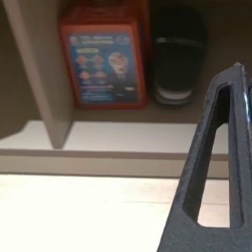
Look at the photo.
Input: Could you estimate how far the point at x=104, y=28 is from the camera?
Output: ~85.8 cm
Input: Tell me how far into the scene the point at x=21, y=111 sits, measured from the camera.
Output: ~102.6 cm
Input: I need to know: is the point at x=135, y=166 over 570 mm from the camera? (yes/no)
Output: Yes
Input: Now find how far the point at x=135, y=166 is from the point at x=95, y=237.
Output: ~14.4 cm
